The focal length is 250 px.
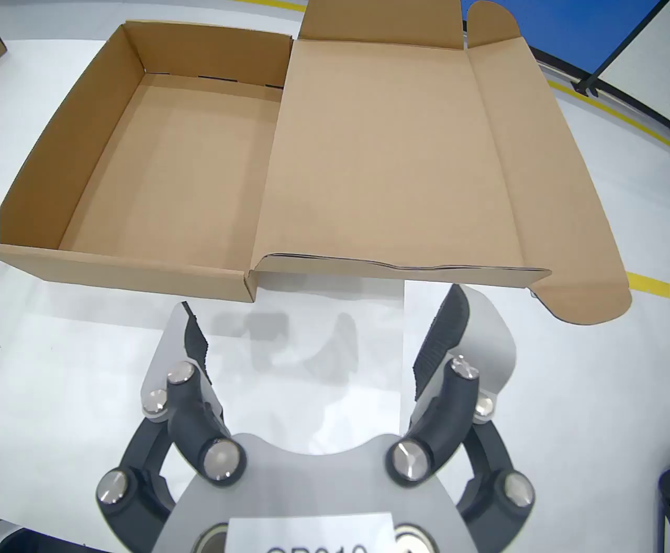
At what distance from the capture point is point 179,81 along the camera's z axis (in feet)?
1.028

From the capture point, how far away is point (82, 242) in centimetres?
23.5

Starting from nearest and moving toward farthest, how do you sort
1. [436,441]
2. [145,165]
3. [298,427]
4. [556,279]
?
[436,441] → [556,279] → [298,427] → [145,165]

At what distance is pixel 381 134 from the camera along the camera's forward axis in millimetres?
216

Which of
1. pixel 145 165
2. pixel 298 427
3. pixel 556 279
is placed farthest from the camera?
pixel 145 165

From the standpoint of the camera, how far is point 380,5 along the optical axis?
0.234 meters

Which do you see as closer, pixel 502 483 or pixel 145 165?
pixel 502 483

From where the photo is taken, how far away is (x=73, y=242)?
0.233 m

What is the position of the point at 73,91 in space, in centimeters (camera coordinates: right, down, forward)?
(-24.6, -17.8, 21.6)

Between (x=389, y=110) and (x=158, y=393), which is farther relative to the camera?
(x=389, y=110)

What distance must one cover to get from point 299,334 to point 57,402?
0.204 metres

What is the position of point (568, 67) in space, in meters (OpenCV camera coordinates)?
(1.568, -1.344, 1.402)

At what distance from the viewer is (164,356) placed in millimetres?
89

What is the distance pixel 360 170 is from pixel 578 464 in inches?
49.76

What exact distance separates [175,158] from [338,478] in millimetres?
330

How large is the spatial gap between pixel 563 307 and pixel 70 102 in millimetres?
443

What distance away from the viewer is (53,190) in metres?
0.219

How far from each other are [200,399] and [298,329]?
0.154m

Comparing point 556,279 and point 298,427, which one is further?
point 298,427

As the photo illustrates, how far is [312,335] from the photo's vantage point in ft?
0.742

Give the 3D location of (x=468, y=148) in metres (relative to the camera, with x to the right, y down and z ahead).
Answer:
(0.122, -0.108, 0.208)

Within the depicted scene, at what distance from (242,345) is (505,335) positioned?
196 mm

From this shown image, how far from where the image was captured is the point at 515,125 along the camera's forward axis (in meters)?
0.204
